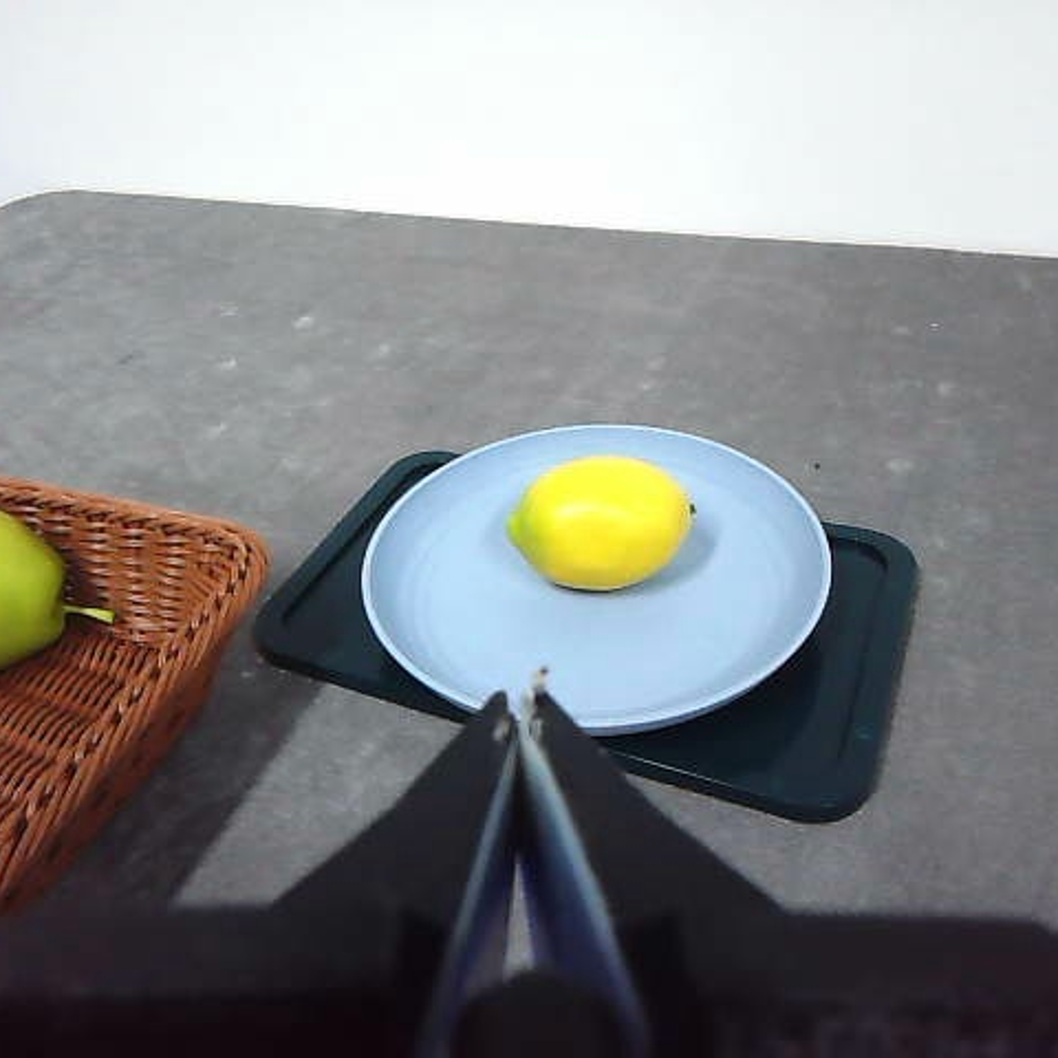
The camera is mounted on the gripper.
The lemon — how wide is it in reality?
about 6.5cm

Depth to the lemon, please.
about 40.5cm

Range to the black tray?
about 36.7cm

Depth of the plate from the viewer?
about 41.6cm

